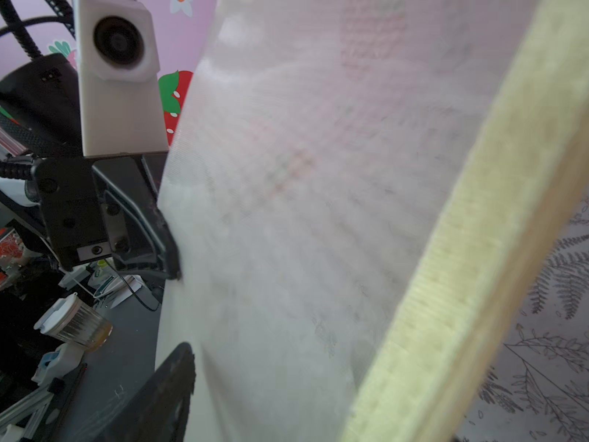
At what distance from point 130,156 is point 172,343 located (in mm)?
104

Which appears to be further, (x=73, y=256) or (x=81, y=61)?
(x=73, y=256)

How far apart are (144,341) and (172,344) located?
50.5 cm

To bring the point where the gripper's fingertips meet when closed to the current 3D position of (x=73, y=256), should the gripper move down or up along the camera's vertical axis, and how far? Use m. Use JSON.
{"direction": "up", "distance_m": 0.027}

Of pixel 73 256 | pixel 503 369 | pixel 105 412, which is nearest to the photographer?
pixel 73 256

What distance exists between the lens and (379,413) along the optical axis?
63 millimetres

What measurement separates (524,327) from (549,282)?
5.2cm

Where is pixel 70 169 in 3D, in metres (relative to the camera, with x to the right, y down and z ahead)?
(-0.138, -0.030, 0.139)

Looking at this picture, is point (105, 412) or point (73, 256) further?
point (105, 412)

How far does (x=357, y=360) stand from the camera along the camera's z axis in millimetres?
69

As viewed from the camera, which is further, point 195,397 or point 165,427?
point 195,397

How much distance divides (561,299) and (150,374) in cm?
57.0

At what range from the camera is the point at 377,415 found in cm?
6.4

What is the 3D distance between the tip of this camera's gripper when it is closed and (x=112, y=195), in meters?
0.112

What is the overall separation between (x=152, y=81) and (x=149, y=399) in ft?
0.537

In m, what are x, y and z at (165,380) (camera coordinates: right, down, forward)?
(-0.039, 0.044, 0.071)

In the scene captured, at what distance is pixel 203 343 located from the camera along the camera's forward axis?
0.103 metres

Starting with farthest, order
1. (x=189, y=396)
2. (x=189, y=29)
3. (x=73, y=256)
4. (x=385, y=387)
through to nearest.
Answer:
(x=189, y=29)
(x=73, y=256)
(x=189, y=396)
(x=385, y=387)

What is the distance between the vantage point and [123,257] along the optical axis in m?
0.142

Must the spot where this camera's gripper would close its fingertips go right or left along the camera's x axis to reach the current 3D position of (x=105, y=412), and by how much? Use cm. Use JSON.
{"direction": "left", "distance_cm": 33.6}

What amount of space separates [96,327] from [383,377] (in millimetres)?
787

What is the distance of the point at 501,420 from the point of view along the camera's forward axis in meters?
0.218

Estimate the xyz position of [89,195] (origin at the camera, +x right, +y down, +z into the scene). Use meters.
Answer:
(-0.133, -0.016, 0.148)

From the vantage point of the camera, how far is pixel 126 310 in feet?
2.096

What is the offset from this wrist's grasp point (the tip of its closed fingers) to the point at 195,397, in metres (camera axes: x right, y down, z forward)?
(-0.034, 0.022, 0.009)

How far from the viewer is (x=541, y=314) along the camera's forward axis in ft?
0.824

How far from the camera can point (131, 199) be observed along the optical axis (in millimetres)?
117
